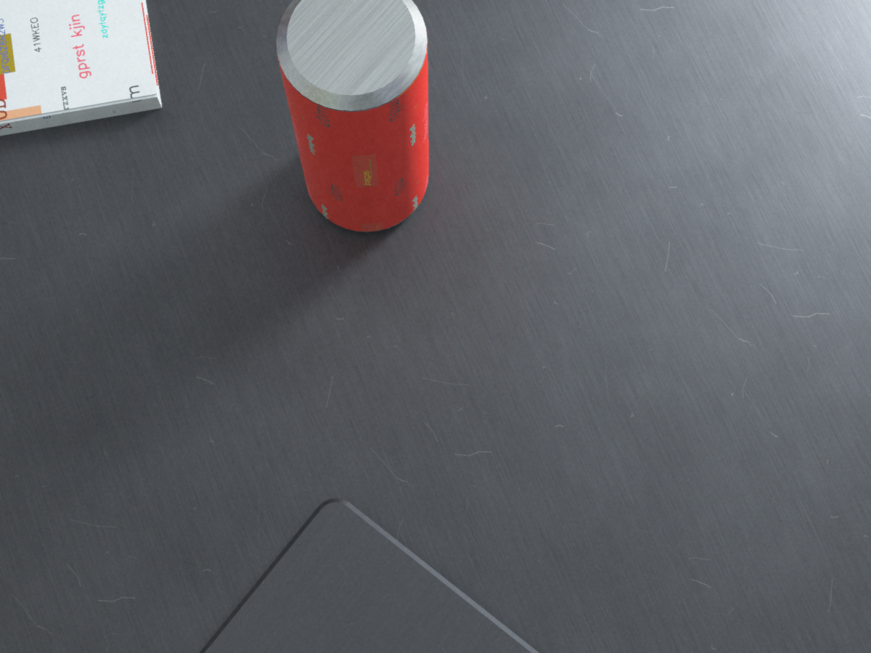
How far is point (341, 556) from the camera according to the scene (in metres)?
0.60

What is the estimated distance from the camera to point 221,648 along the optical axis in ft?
1.93

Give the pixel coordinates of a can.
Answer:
[358, 107]

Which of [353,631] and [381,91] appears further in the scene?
[353,631]

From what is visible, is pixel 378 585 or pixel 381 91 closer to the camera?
pixel 381 91

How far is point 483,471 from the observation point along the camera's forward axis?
618 mm

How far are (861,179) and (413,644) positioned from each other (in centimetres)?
27.8

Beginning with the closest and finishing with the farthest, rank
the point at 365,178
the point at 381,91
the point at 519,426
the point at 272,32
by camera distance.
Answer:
the point at 381,91
the point at 365,178
the point at 519,426
the point at 272,32

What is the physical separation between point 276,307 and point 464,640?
6.32 inches

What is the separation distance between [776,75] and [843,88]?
0.03 meters

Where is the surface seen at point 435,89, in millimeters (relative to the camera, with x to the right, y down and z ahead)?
(0, -105, 665)

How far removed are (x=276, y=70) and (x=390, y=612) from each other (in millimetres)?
244

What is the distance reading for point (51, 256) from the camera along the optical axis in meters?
0.64

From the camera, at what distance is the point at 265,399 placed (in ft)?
2.06

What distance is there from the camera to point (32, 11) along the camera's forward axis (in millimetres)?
661

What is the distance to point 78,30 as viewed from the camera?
0.66 meters

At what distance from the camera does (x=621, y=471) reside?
0.62 m

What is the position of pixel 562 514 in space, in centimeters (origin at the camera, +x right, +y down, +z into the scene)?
(5.2, 7.6, 61.3)
